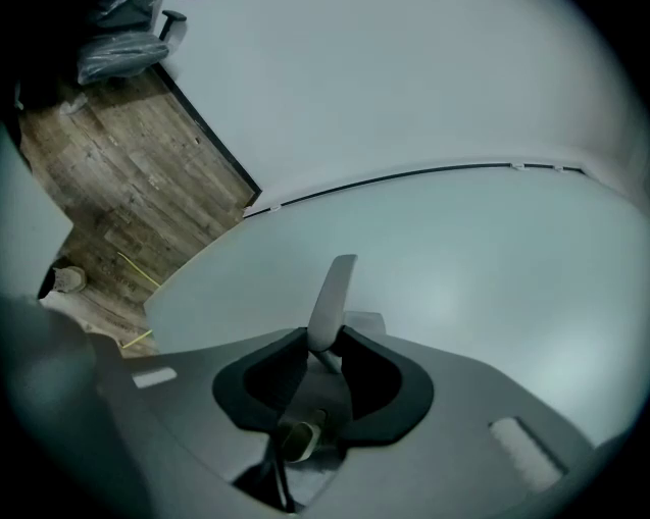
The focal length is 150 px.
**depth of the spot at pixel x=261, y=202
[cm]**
98 cm

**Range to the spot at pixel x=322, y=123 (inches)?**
25 in

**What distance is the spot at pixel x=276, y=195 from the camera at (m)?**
0.94 m

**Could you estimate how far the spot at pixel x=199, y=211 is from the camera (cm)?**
75 cm

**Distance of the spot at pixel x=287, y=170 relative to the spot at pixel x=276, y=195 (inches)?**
7 in

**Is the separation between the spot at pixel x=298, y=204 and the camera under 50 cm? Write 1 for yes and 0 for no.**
0

